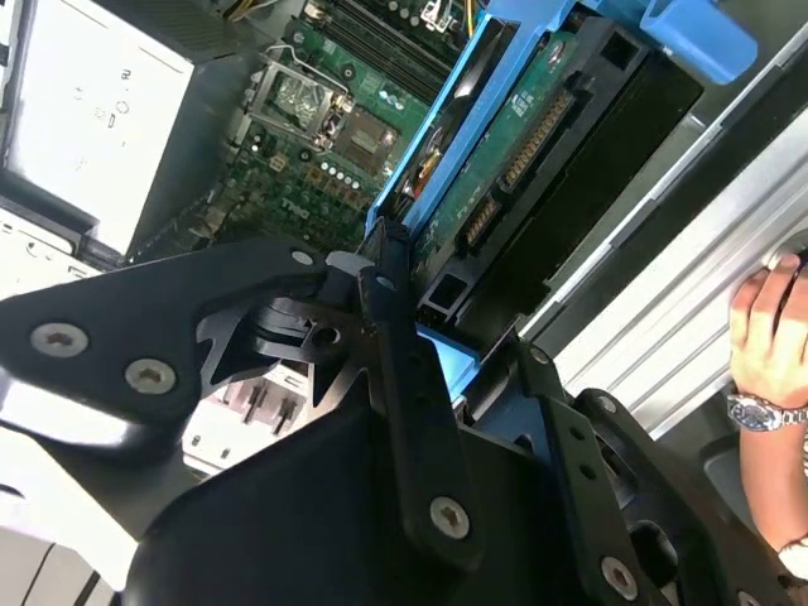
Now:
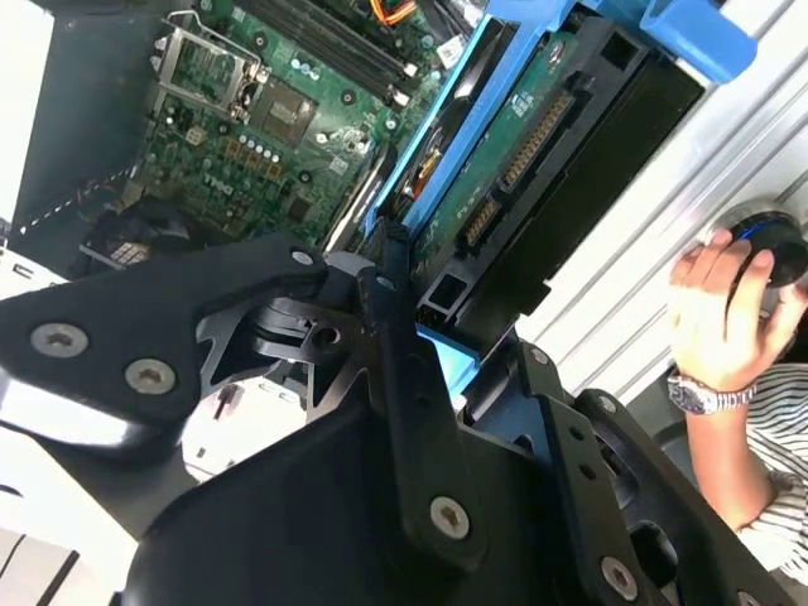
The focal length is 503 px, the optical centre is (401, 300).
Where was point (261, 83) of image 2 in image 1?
[347, 113]
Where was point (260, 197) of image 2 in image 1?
[336, 221]
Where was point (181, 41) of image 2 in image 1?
[275, 73]
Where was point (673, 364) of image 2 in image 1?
[730, 380]
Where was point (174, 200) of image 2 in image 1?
[252, 223]
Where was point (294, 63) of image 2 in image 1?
[382, 94]
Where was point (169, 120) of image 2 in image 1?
[255, 147]
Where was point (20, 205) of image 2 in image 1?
[134, 239]
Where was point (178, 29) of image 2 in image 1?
[274, 63]
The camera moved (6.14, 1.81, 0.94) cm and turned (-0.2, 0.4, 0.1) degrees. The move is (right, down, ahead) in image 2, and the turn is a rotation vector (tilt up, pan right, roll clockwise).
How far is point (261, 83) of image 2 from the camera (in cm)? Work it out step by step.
Match in image 1: (347, 113)
Lens distortion: small
Corrected for the turn = (347, 113) rotated by (0.2, -0.4, -0.1) degrees = (343, 111)
Shift in x = 343 − 261 = 82 px
Pixels from centre = 343 − 401 = -58 px
Depth = (focal length × move right − pixels from centre × move ahead) ÷ shift = (503 × 6.14 − (-58) × 0.94) ÷ 82 = (3088.42 − (-54.52)) ÷ 82 = 3142.94 ÷ 82 = 38.3 cm
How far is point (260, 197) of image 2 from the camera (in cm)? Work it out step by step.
Match in image 1: (336, 221)
Lens distortion: small
Corrected for the turn = (336, 221) rotated by (0.2, -0.4, -0.1) degrees = (332, 219)
Shift in x = 332 − 260 = 72 px
Pixels from centre = 332 − 401 = -69 px
Depth = (focal length × move right − pixels from centre × move ahead) ÷ shift = (503 × 6.14 − (-69) × 0.94) ÷ 72 = (3088.42 − (-64.86)) ÷ 72 = 3153.28 ÷ 72 = 43.8 cm
